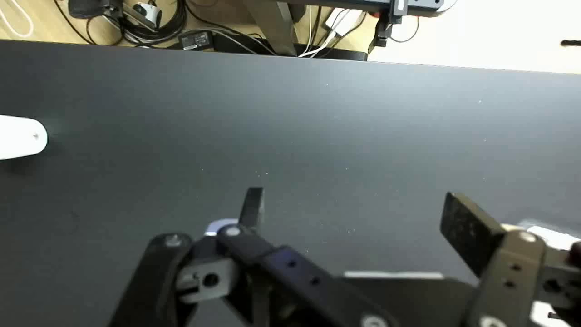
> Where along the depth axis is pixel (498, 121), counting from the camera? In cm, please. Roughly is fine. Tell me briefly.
57 cm.
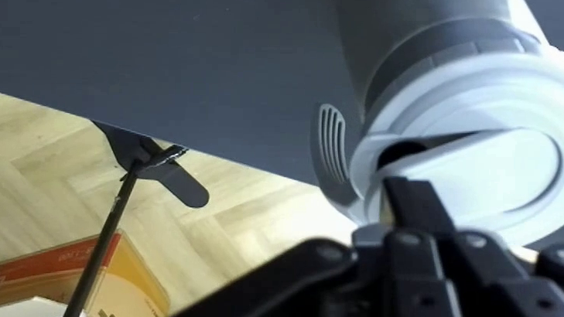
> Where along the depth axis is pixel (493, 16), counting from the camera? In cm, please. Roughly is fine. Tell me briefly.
21 cm.
